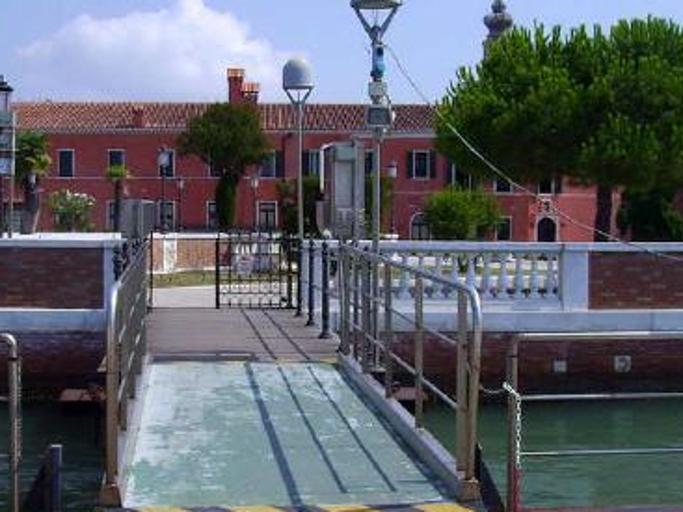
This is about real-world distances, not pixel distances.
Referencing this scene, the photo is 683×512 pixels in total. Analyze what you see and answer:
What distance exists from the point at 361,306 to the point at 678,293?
294 inches

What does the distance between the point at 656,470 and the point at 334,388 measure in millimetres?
4441

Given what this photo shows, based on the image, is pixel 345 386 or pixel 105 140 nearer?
pixel 345 386

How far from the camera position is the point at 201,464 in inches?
304

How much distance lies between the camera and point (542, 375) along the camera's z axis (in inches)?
688

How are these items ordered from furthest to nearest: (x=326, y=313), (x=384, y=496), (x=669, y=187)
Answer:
(x=669, y=187) → (x=326, y=313) → (x=384, y=496)

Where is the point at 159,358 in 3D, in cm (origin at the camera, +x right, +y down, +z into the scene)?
(-189, 106, 1246)

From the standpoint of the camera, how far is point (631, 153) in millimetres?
37505

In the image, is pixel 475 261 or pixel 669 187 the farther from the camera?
pixel 669 187

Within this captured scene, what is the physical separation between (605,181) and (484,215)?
12680mm

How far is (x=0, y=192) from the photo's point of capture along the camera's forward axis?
891 inches

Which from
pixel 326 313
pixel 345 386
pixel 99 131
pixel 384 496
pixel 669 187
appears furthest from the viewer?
pixel 99 131

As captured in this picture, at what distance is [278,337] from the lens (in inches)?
582

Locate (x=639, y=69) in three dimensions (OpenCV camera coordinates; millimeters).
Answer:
(9422, -5918, 38949)

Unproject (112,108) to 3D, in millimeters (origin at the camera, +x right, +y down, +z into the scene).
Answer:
(-14150, -9094, 73622)

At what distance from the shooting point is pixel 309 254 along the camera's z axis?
1799 cm

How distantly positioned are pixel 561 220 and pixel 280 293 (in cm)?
5215

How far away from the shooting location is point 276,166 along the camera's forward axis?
73073mm

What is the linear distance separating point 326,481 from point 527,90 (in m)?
33.9

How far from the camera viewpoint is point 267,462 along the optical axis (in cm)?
784

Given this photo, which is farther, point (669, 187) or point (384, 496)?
point (669, 187)

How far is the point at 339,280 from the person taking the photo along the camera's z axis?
12965mm

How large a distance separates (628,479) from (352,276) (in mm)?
3619
